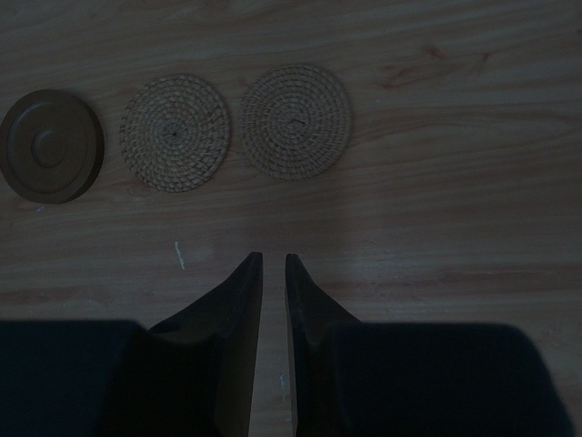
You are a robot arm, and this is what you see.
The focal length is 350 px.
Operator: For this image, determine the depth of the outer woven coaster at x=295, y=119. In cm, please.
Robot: It's roughly 29.8 cm from the lens.
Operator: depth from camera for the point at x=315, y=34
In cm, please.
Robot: Roughly 30.1 cm.
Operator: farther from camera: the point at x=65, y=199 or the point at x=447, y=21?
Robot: My answer is the point at x=65, y=199.
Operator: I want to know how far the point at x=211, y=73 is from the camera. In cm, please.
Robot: 31.8 cm or so.
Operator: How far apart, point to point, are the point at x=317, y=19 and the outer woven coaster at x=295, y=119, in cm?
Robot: ~8.9 cm
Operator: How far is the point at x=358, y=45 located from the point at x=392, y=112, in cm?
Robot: Around 6.4 cm, point to point.
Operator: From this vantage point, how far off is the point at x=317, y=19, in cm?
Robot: 30.1 cm from the camera.
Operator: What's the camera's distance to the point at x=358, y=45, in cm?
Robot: Close to 29.5 cm.
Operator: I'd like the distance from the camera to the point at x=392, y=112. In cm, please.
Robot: Maybe 28.9 cm.
